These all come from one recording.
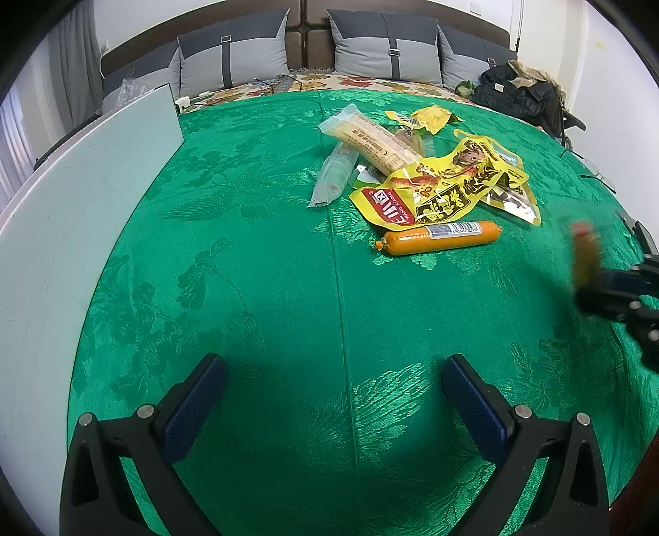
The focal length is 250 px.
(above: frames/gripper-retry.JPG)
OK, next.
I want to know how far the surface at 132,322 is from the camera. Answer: From the lens, the surface at 132,322 is about 0.126 m away.
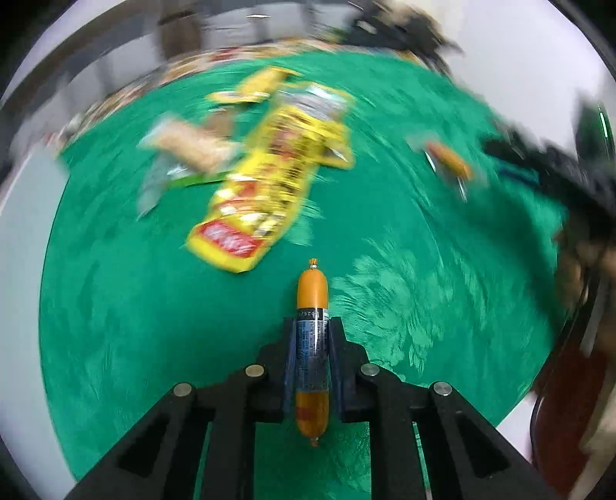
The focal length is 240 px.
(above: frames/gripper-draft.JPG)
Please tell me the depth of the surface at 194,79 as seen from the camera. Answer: The camera sees the surface at 194,79 at a depth of 0.352 m.
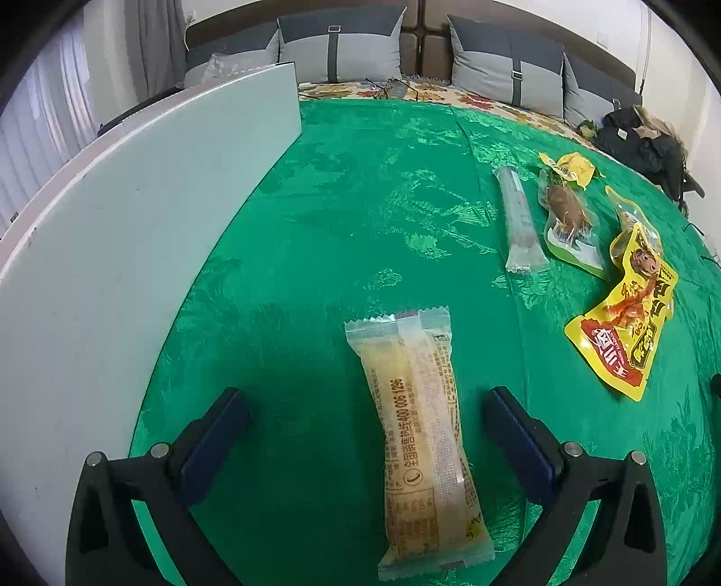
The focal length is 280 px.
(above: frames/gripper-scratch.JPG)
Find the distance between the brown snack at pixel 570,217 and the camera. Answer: Along the camera's viewing axis, the brown snack at pixel 570,217 is 0.175 m out.
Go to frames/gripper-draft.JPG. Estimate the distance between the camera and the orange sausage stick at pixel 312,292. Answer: The camera's distance to the orange sausage stick at pixel 312,292 comes out to 0.123 m.
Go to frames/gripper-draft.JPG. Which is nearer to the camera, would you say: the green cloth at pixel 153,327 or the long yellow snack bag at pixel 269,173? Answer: Measured from the camera, the closer of the green cloth at pixel 153,327 and the long yellow snack bag at pixel 269,173 is the green cloth.
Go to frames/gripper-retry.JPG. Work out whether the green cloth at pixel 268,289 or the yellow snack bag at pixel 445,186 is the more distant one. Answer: Of the green cloth at pixel 268,289 and the yellow snack bag at pixel 445,186, the more distant from the viewpoint is the yellow snack bag.
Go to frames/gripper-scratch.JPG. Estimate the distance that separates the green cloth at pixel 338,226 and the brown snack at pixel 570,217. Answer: The distance separating the green cloth at pixel 338,226 and the brown snack at pixel 570,217 is roughly 0.191 m.
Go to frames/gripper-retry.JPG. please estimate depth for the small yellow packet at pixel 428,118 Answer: The small yellow packet at pixel 428,118 is at a depth of 0.280 m.
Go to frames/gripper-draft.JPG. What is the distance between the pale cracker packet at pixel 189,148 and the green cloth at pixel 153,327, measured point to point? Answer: The pale cracker packet at pixel 189,148 and the green cloth at pixel 153,327 are 0.163 m apart.
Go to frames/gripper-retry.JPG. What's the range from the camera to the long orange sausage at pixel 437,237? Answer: The depth of the long orange sausage at pixel 437,237 is 0.148 m.
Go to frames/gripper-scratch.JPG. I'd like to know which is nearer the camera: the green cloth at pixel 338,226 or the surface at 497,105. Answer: Comparing how far the green cloth at pixel 338,226 and the surface at 497,105 are from the camera, the nearer is the green cloth at pixel 338,226.
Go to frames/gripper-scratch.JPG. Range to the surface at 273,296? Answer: The surface at 273,296 has a depth from the camera of 0.150 m.
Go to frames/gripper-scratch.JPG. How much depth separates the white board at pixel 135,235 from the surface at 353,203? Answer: The distance from the camera to the surface at 353,203 exceeds that to the white board at pixel 135,235 by 0.100 m.
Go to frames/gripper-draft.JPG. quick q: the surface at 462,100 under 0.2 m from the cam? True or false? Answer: False.
